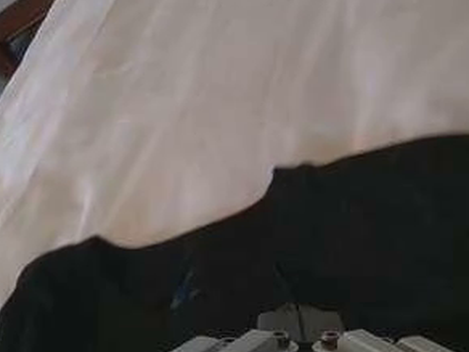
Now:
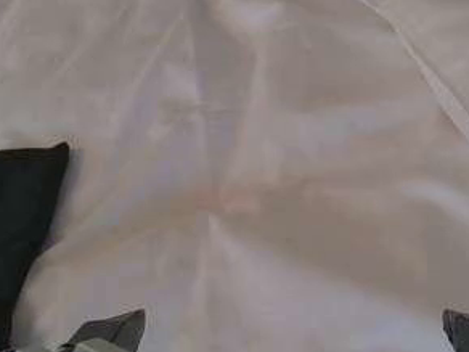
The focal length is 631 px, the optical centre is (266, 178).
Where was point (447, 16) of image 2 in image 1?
out of view
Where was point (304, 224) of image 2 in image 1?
out of view
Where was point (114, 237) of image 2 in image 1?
out of view
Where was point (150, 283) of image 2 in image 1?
out of view
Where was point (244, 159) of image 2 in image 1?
out of view
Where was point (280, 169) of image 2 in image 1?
out of view
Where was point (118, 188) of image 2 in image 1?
out of view
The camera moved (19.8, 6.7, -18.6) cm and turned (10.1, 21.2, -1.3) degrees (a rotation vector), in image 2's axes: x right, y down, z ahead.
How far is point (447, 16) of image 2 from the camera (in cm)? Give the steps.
Match in image 1: out of view, so can't triangulate
Depth by eye ≈ 37.6 cm
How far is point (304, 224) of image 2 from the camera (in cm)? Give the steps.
Match in image 1: out of view, so can't triangulate
Depth by eye ≈ 36.0 cm
